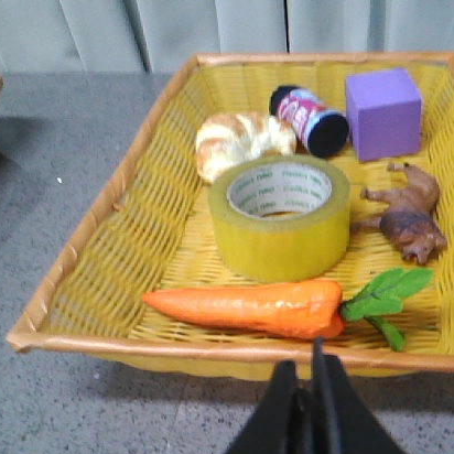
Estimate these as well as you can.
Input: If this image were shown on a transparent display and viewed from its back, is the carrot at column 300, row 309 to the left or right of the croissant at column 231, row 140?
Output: Left.
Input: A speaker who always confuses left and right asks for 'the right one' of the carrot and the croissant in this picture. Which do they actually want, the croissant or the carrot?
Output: The croissant.
